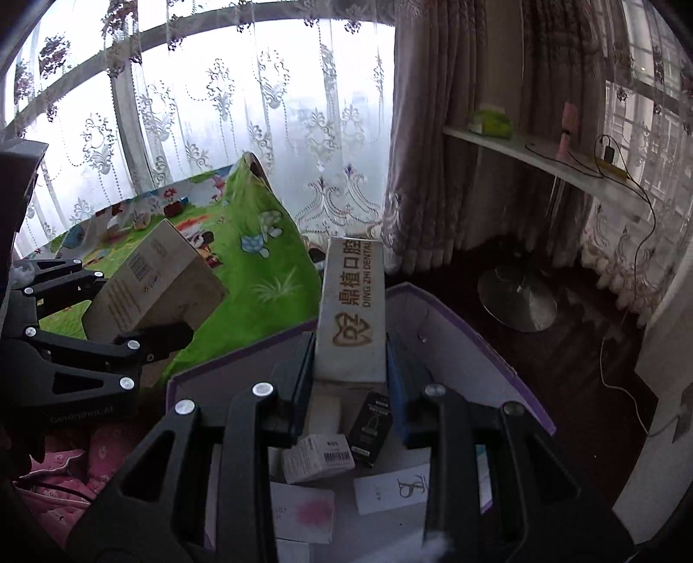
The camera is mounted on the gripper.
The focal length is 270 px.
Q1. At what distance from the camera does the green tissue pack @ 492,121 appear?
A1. That's 64.5 cm.

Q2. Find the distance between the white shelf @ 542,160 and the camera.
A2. Roughly 50.4 cm.

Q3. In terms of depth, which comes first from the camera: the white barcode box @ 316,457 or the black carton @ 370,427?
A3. The white barcode box is nearer.

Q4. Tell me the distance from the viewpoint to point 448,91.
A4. About 67.0 cm from the camera.

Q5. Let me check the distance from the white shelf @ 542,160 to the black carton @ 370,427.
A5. They're about 69.0 cm apart.

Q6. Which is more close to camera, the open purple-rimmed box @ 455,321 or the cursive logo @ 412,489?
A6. The cursive logo is closer to the camera.

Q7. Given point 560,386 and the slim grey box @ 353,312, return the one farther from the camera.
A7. Point 560,386 lies farther out.

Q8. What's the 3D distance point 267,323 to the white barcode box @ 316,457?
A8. They're about 15.4 cm apart.

